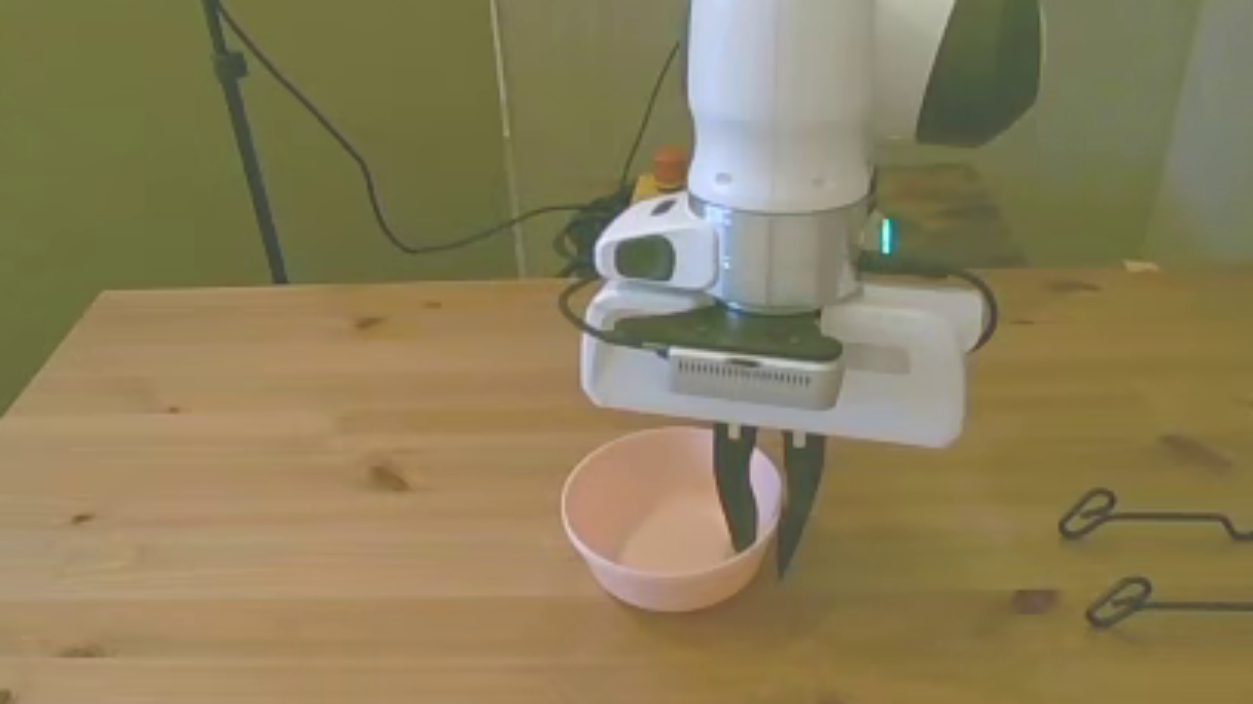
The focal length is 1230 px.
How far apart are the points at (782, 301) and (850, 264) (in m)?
0.038
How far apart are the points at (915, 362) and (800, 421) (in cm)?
6.7
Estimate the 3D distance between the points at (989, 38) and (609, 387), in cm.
25.5
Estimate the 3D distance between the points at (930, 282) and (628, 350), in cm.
15.6
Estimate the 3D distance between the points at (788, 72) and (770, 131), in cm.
2.7
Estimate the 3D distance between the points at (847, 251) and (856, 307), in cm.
3.0
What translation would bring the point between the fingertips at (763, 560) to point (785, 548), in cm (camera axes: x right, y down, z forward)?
1.0, -1.0, -2.0
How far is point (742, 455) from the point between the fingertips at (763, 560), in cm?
7.3
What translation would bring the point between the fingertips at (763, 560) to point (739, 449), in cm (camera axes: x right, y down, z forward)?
-1.7, -6.4, -3.7
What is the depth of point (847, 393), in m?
0.607
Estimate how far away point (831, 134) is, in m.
0.545
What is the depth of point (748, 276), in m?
0.569
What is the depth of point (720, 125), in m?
0.550
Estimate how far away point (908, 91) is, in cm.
60.3
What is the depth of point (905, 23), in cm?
59.2
